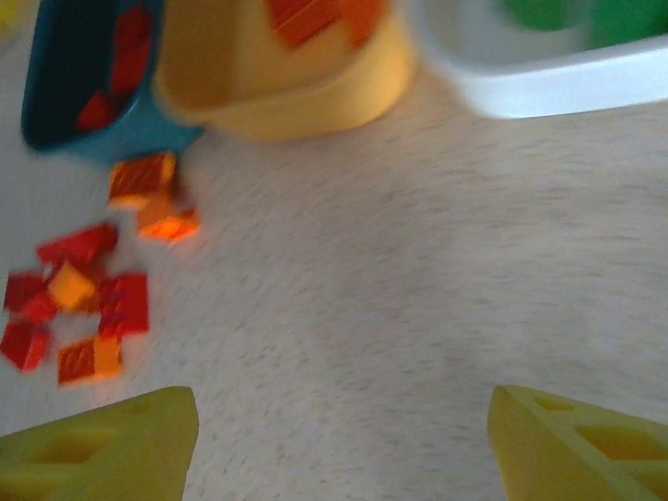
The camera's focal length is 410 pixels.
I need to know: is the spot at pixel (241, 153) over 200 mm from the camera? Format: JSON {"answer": true}
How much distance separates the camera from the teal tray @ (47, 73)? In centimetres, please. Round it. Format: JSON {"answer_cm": 34}
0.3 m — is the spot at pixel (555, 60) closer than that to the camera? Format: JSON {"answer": true}
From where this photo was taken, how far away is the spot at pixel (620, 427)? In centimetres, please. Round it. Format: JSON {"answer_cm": 7}
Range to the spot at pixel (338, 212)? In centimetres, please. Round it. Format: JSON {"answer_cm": 26}
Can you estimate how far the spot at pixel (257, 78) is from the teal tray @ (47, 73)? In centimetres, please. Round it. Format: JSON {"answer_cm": 19}
